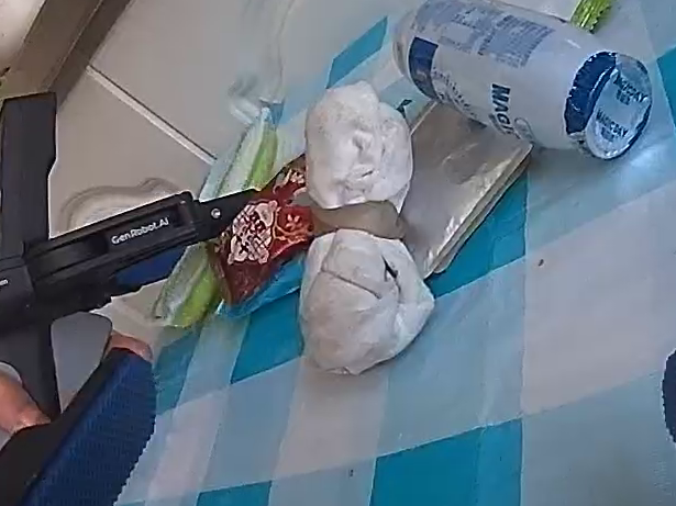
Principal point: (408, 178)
(1) How many inches is the bottle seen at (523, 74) from the camera along each axis? The axes are x right, y down, z forward; give signed x, y, z.
Solution: 1.3, -1.1, 7.8
